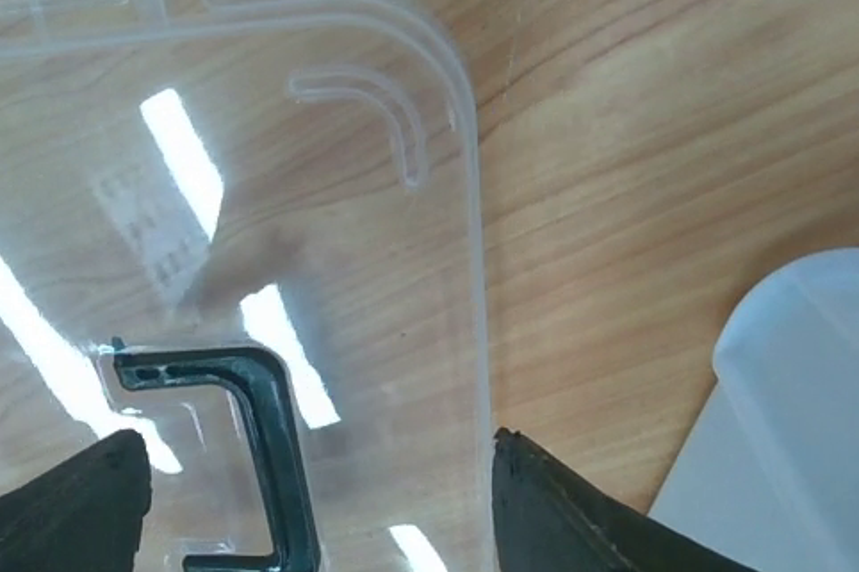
Of the lid seen at x=100, y=209 and the black handle seen at x=246, y=369, the fingertips are closer to the black handle.
